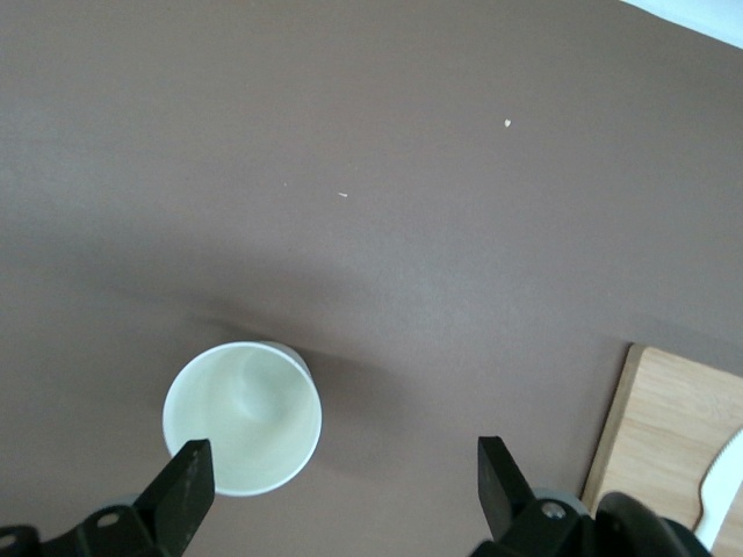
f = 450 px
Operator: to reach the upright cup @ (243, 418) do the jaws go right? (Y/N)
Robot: N.
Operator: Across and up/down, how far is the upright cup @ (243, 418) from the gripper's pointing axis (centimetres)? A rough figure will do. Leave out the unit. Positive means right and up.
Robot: [-7, -4]
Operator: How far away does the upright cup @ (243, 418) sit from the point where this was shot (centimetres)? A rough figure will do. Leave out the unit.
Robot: 29
